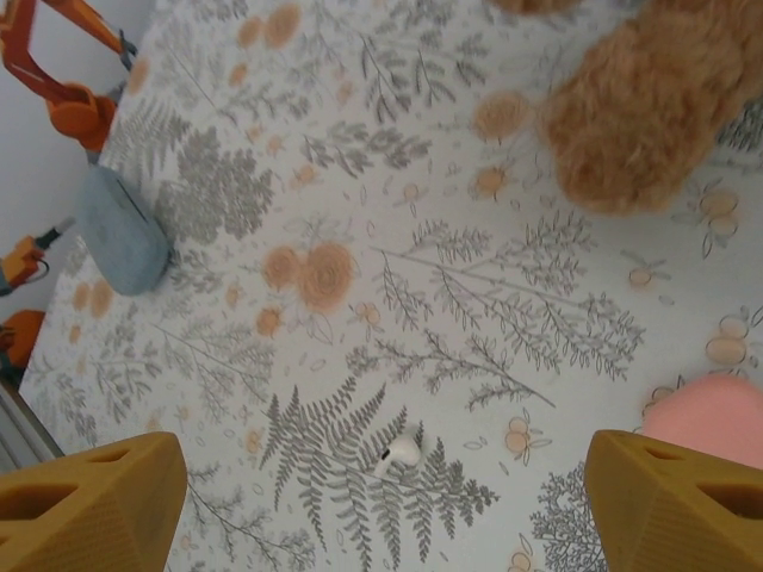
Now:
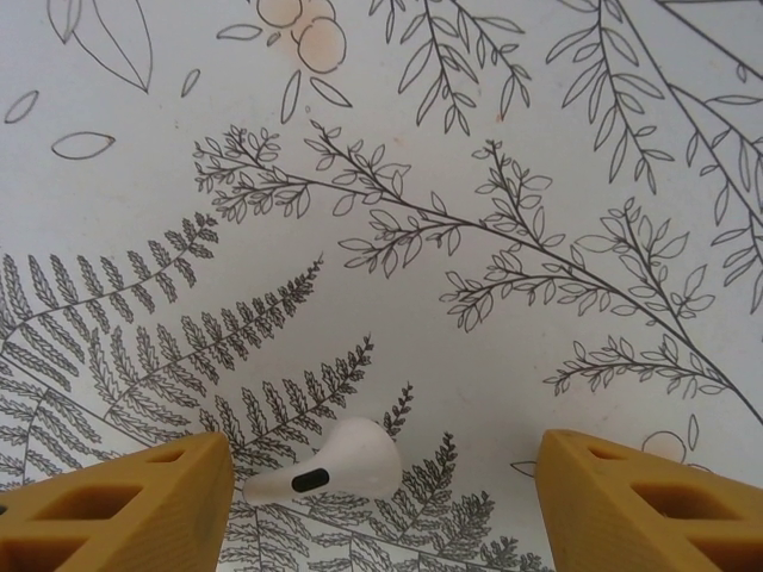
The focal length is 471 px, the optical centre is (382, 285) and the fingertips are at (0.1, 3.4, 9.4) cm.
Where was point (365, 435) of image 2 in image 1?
[404, 438]
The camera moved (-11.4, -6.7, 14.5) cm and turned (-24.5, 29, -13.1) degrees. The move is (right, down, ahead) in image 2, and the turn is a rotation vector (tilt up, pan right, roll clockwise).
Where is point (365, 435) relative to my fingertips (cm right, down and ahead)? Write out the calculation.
In image 1: (404, 438)
Lens distortion: small
With the camera's turn undone = (404, 438) rotated by (24.5, -29, 13.1) degrees = (137, 205)
Shift in y = 205 - 435 = -230 px
Pixels from centre = 205 - 285 = -80 px
Depth = (focal length · move down - pixels from centre · move ahead) / shift = (471 · (-6.7) - (-80) · 14.5) / (-230) = (-3155.7 - (-1160)) / (-230) = -1995.7 / (-230) = 8.7 cm
Right of the camera = (x - centre x) · depth / focal length = (365 - 382) · 8.7 / 471 = -0.3 cm
Down from the camera = (y - centre y) · depth / focal length = (435 - 285) · 8.7 / 471 = 2.8 cm
Offset = (right, down, depth) - fingertips = (-0.3, 2.8, 8.7) - (0.1, 3.4, 9.4) = (-0.4, -0.6, -0.7) cm
Between the fingers? yes
